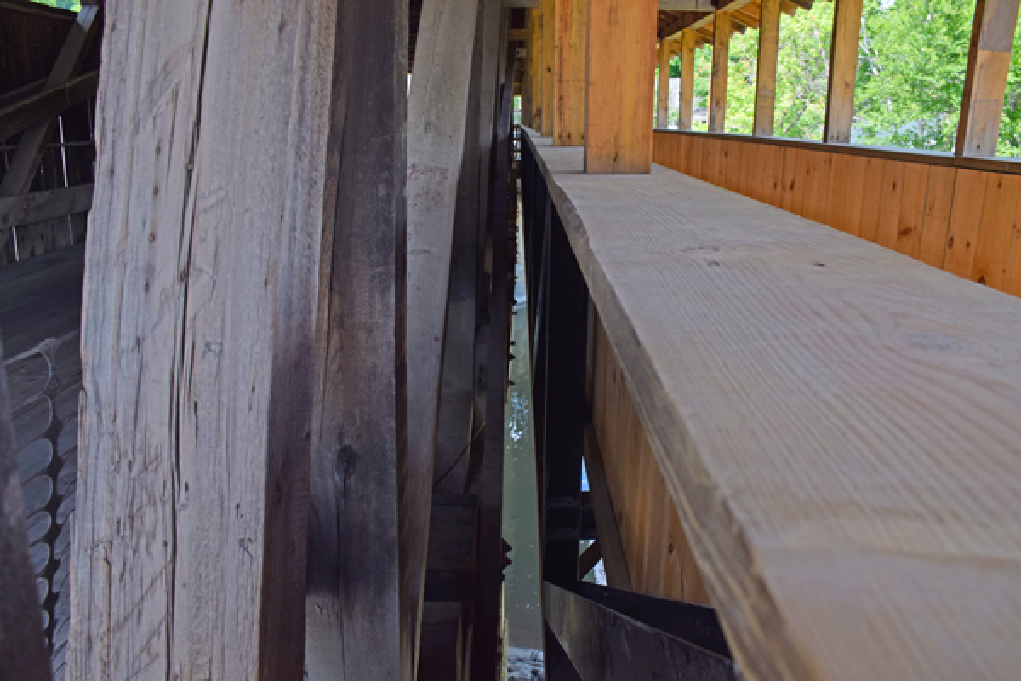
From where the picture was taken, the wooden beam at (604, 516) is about 4.07 m away.
